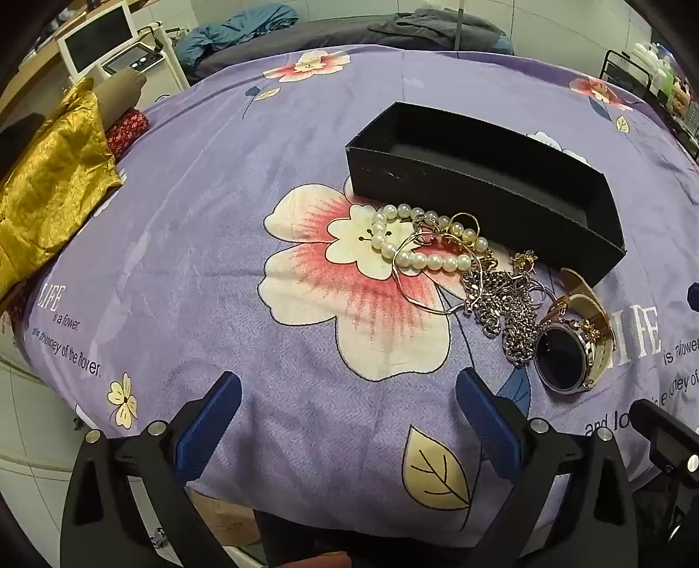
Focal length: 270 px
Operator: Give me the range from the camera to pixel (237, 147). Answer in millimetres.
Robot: 248 mm
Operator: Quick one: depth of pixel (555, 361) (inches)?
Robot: 4.4 in
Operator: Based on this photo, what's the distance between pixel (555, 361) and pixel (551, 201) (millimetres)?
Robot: 144 mm
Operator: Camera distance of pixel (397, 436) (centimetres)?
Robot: 11.3 cm
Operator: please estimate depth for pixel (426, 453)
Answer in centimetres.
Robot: 10.8 cm
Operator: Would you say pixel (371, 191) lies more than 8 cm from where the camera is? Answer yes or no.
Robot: yes
